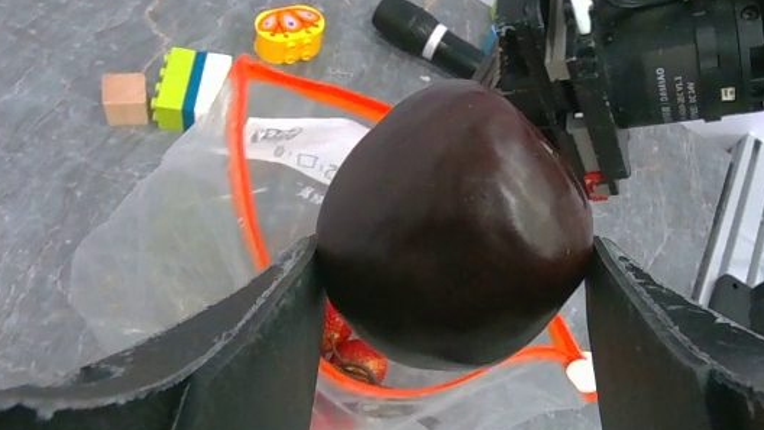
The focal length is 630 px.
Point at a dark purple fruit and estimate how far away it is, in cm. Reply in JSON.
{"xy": [455, 225], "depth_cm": 12.0}
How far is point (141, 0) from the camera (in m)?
0.576
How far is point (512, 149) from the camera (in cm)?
12.5
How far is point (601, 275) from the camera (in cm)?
12.9
